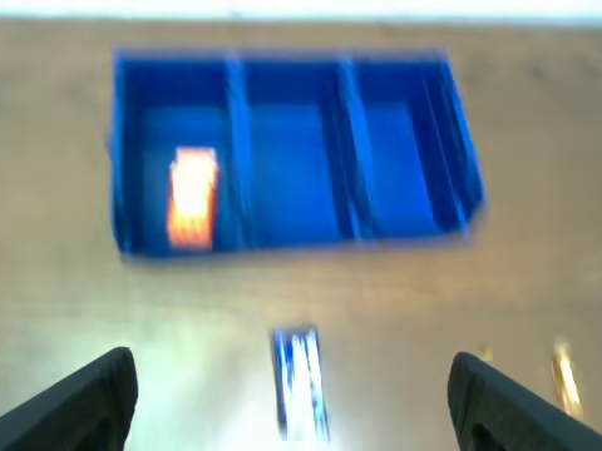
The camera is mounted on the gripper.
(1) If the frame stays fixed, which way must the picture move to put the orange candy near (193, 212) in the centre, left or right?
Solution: Right.
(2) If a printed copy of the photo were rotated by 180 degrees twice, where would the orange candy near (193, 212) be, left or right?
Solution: Left.
